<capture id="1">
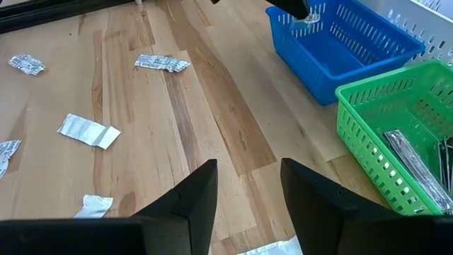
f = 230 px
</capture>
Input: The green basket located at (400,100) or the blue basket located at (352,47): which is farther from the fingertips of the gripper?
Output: the blue basket
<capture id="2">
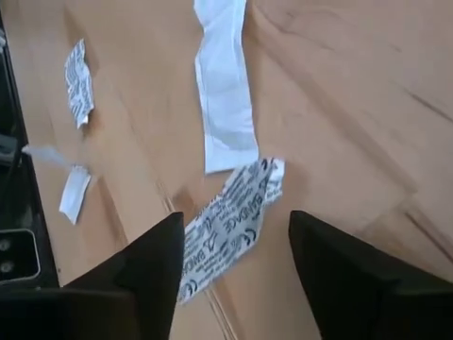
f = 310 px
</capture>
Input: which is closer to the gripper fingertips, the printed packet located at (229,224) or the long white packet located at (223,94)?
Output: the printed packet
